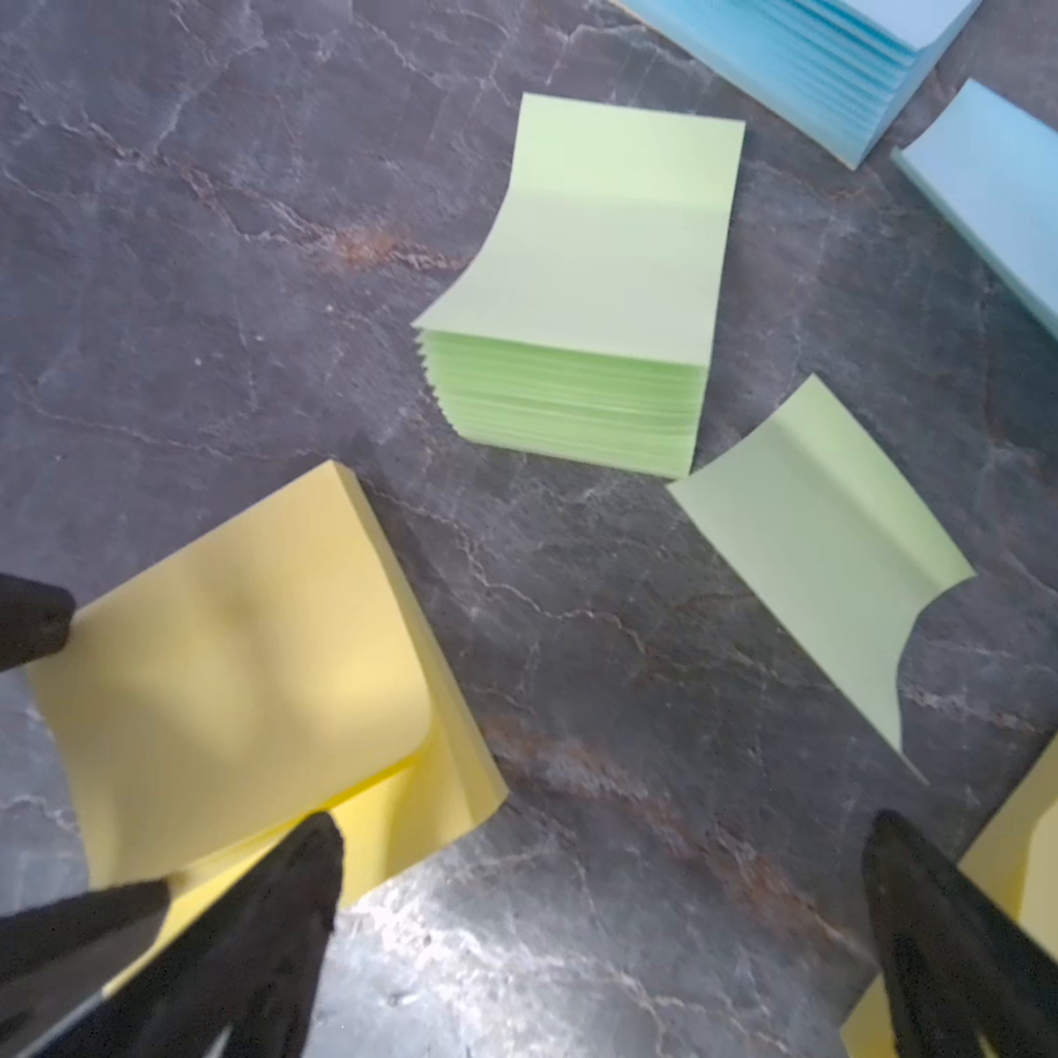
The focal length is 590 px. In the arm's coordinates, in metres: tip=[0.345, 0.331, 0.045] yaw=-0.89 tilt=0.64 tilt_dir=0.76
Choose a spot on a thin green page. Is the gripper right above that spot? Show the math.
Thin green page: pixel (807, 509)
Going straight down, the gripper lands at: (607, 796)
Offset right in the image ~ 0.044 m
Offset up in the image ~ 0.057 m
Image right, in the arm's axes = (cos(yaw), sin(yaw)) = (cos(-0.89), sin(-0.89)) = (0.629, -0.777)
Image up, in the arm's axes = (-sin(yaw), cos(yaw)) = (0.777, 0.629)
Move = offset right * image right + offset up * image up = 0.044 * (0.629, -0.777) + 0.057 * (0.777, 0.629) = (0.072, 0.002) m
New position = tip + move = (0.345, 0.331) + (0.072, 0.002) = (0.417, 0.333) m
Length of the move = sqrt(0.072**2 + 0.002**2) = 0.072 m
Lined up (within 0.02 m)? 0.072 >= 0.02, so no
